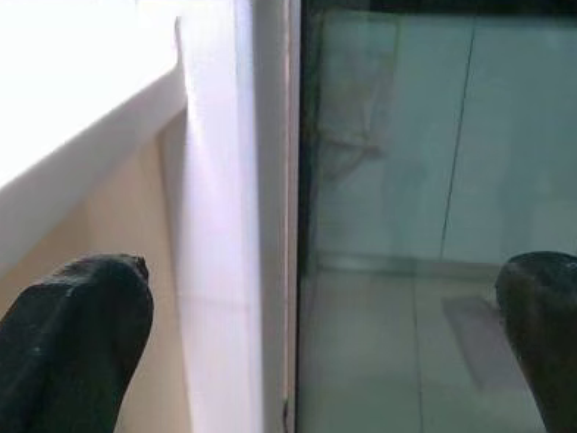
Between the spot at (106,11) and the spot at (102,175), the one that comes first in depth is the spot at (102,175).
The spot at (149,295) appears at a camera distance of 10.3cm.
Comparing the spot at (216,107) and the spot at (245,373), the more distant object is the spot at (245,373).
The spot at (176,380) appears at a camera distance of 58.8cm.
